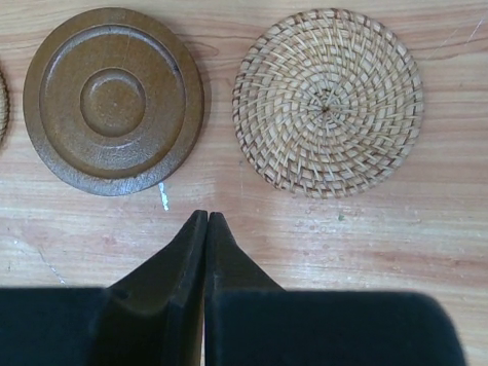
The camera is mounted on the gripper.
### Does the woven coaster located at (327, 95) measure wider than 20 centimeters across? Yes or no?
No.

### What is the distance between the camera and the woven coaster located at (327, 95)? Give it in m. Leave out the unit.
0.225

